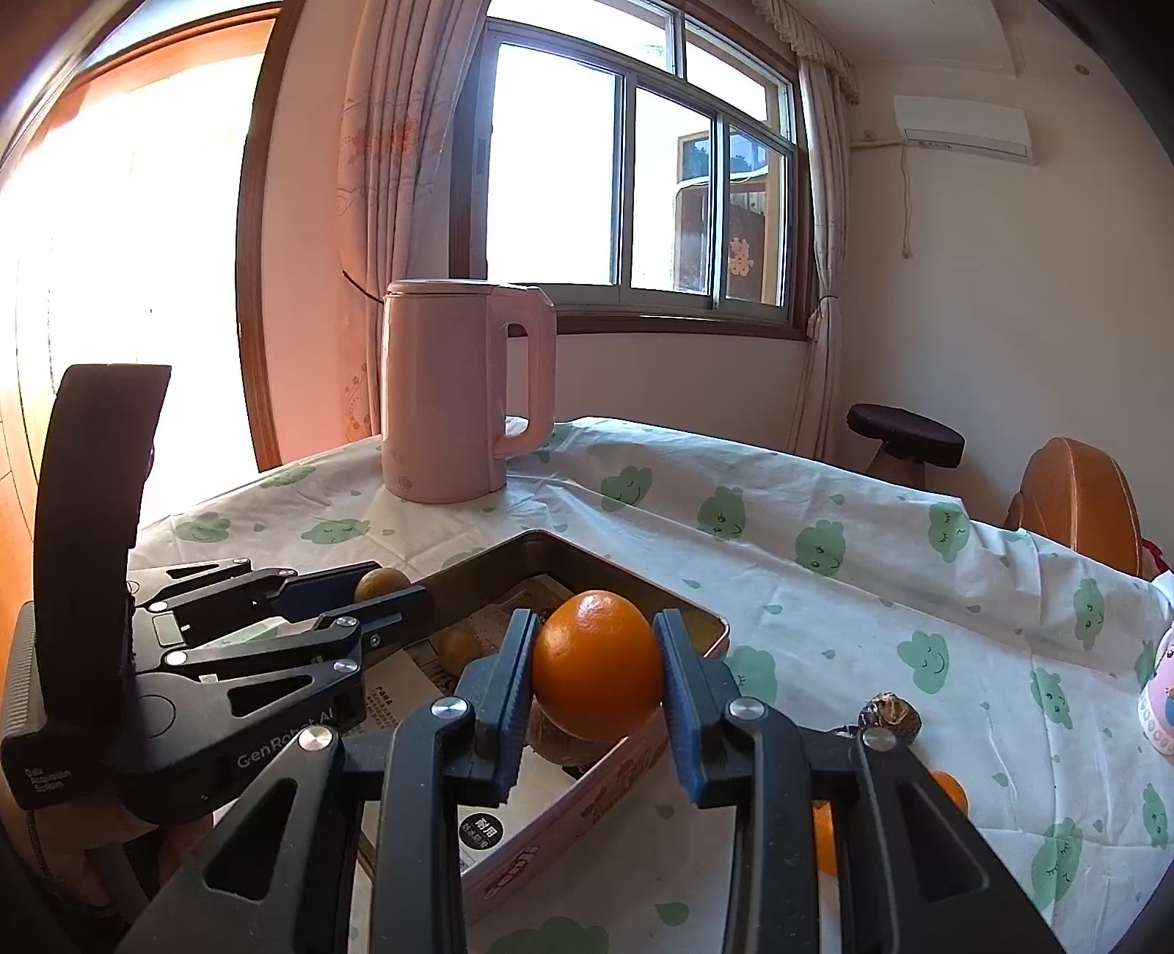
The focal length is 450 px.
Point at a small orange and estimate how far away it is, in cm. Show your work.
Location: (596, 654)
Edges: (538, 702), (653, 634)
Span in the image = sqrt((653 - 538)^2 + (702 - 634)^2) = 134 px
Real span: about 3.2 cm
Depth = focal length * real span / span in the image = 450 * 3.2 / 134 = 10.7 cm
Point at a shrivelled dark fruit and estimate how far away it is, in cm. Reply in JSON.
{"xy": [886, 710], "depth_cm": 18.3}
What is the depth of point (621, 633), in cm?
10.3
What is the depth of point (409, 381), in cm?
39.1
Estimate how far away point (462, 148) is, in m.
0.86
